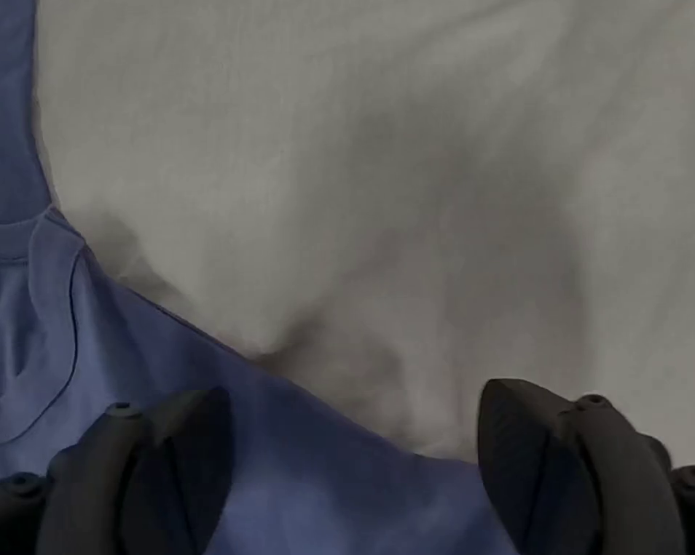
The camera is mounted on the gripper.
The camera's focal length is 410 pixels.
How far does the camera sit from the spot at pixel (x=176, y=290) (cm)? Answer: About 13.4cm.
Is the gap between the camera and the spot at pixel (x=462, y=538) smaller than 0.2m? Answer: Yes.
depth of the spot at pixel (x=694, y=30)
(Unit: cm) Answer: About 14.8cm.
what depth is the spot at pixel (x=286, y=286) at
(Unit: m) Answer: About 0.133m.
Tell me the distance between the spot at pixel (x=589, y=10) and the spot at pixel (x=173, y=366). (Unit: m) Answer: About 0.240m.
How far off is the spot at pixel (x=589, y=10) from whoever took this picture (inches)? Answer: About 6.0in.
